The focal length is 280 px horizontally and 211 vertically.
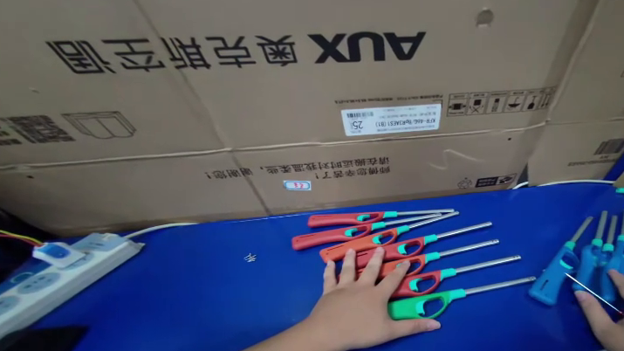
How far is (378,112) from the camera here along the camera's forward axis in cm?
42.1

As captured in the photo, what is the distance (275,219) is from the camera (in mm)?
573

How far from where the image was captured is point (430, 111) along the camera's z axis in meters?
0.413

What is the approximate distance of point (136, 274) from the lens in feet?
1.539

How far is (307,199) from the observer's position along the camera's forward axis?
543mm

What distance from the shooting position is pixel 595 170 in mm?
475

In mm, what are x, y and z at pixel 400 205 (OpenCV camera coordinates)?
(169, 73, 530)

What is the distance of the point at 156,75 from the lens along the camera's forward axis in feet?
1.378

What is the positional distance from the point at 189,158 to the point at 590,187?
75.0 centimetres

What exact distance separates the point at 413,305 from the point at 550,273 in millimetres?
202

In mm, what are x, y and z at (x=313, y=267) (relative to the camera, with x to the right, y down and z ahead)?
(-1, 180, 412)

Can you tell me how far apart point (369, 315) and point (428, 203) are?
13.04 inches

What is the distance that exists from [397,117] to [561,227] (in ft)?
1.189

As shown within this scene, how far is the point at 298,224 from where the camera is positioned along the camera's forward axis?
539mm

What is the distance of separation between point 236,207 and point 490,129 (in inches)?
18.56

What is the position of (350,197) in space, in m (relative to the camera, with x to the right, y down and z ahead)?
(0.071, 0.053, 0.539)

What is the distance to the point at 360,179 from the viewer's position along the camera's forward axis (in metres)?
0.507

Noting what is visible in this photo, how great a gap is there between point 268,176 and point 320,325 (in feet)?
1.069
